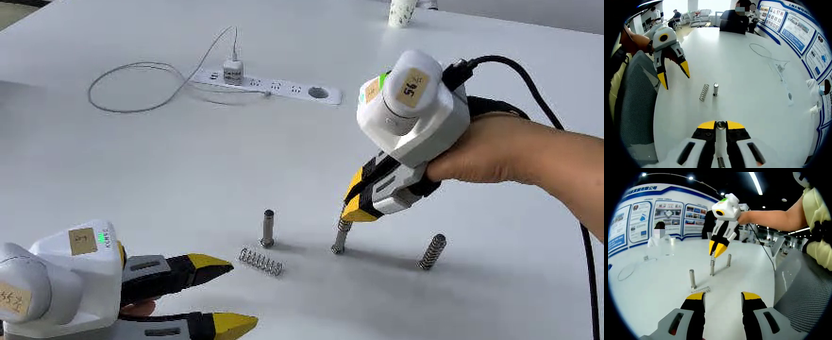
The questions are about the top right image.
Prompt: How far off is the loose spring @ (703, 91) from the spot at pixel (735, 64)?
Response: 17.5 cm

Prompt: distance camera the loose spring @ (703, 91)
Response: 22.2 cm

Prompt: What's the distance from my viewpoint to the spot at pixel (706, 54)?
Response: 31.2 cm

